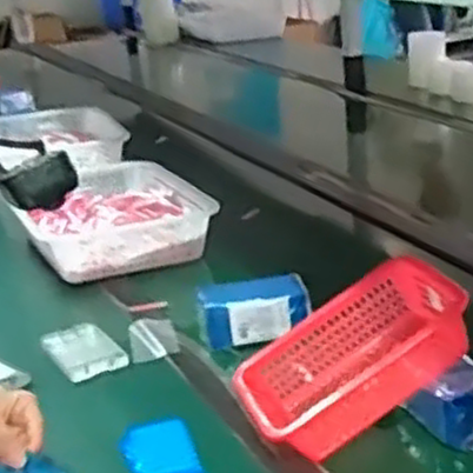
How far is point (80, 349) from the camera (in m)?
1.050
